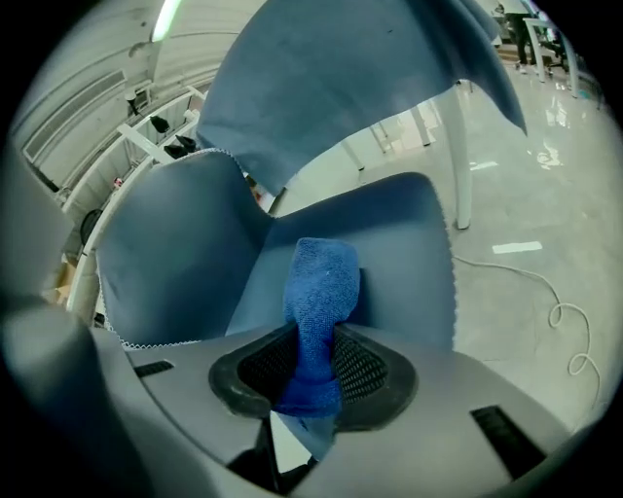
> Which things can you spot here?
Gripper, blue cloth, blue-grey sheet-like surfaces, white cable, white legs, ceiling light, person's legs
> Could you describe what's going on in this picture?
A wide, round view from a gripper shows its jaws closed on a blue cloth, with blue-grey, smooth sheet-like surfaces just beyond. Around them is a bright indoor room with a shiny pale floor, white table or frame legs and a loose white cable. Someone's legs can be seen far off at the top right.
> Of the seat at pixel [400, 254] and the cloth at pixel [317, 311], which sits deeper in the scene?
the seat
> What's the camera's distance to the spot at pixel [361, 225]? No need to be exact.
8in
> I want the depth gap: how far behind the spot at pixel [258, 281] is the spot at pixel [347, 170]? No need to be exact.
33in
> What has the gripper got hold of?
A blue cloth
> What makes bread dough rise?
Gas from yeast
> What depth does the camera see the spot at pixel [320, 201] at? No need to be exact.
11in
